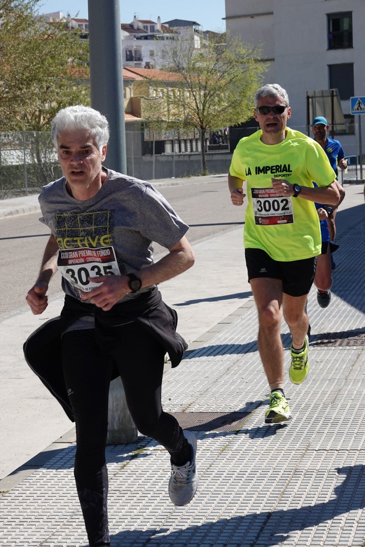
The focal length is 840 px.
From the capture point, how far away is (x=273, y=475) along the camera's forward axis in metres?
4.12

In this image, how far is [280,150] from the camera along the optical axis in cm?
523

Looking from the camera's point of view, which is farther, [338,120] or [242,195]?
[338,120]

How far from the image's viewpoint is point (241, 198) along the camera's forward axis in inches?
211

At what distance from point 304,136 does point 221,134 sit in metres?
46.0

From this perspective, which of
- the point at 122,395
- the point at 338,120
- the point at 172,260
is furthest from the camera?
the point at 338,120

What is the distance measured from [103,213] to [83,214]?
0.29ft

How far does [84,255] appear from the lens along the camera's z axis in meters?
3.35

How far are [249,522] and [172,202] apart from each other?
2150cm

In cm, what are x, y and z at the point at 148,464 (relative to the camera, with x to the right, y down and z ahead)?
(-18, 100, 440)

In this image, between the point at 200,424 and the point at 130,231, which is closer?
the point at 130,231

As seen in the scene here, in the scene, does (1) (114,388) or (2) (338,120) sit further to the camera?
(2) (338,120)

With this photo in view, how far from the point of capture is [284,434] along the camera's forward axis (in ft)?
15.6

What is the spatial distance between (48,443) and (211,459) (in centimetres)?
107

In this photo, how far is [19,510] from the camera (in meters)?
3.87

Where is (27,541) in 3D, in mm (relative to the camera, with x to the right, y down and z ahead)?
(-650, 1126, 3529)

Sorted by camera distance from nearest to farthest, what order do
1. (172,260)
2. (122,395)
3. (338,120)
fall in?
(172,260) < (122,395) < (338,120)

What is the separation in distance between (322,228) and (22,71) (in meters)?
22.9

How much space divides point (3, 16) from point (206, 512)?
27.3m

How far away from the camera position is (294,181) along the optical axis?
524 centimetres

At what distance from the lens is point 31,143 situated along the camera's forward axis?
29.4 m

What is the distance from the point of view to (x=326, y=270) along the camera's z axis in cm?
792

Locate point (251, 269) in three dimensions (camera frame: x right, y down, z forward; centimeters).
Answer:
(43, -2, 529)
